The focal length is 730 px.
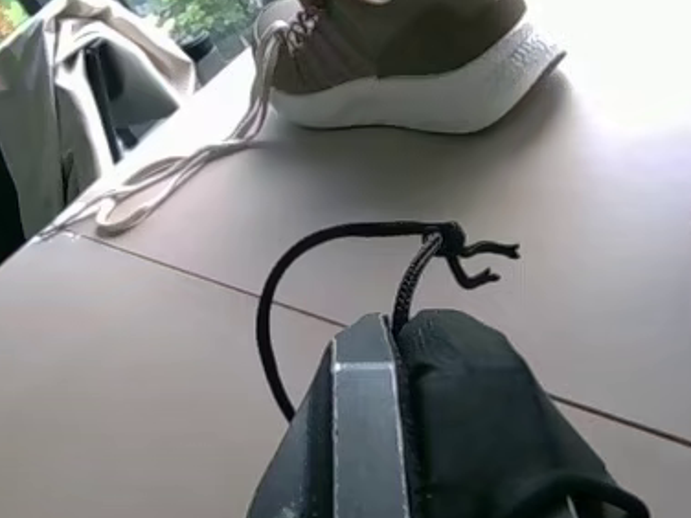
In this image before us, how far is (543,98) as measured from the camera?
0.428 meters

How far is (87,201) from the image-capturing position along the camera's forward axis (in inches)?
25.60

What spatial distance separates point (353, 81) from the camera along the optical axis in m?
0.471

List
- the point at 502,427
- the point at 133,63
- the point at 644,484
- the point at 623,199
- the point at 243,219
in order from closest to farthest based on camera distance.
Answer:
the point at 502,427 → the point at 644,484 → the point at 623,199 → the point at 243,219 → the point at 133,63

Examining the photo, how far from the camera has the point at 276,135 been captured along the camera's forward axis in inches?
22.79

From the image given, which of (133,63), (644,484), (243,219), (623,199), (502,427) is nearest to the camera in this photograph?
(502,427)

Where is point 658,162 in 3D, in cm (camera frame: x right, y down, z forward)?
(13.9, -4.2, 33.6)

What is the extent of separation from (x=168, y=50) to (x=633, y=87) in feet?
2.467

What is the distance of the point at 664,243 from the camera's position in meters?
0.295

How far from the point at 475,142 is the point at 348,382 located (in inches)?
14.51

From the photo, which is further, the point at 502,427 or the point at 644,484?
the point at 644,484

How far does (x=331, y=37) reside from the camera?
1.476 ft

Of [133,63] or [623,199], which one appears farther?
[133,63]

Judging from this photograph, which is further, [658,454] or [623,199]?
[623,199]

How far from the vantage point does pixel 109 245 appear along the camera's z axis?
22.35 inches

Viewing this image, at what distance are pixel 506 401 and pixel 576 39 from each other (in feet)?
1.432

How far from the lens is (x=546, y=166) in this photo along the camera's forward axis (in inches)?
14.80

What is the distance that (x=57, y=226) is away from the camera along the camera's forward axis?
0.638 m

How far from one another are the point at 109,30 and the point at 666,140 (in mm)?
770

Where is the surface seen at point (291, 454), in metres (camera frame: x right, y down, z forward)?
(-0.005, 0.018, 0.066)

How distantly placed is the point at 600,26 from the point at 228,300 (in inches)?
10.97

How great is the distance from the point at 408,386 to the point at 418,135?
0.402 metres

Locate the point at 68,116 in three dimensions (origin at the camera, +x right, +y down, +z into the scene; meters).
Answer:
(-0.332, -0.169, 0.886)
